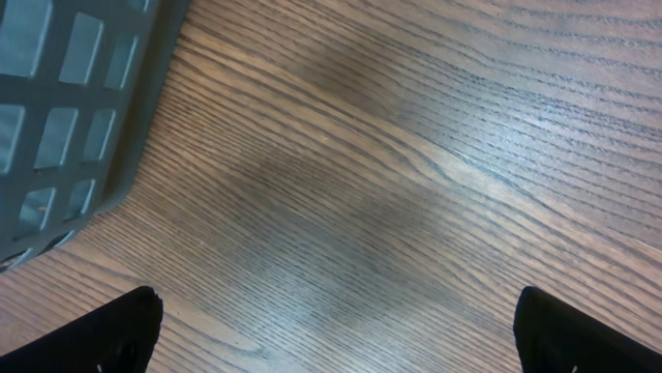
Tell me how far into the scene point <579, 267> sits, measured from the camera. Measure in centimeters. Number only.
17.9
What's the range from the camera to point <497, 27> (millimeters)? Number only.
169
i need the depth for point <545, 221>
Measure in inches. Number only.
7.0
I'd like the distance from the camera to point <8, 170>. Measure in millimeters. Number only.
120
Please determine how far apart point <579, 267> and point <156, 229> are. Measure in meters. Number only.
0.252
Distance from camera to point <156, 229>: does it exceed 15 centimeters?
Yes
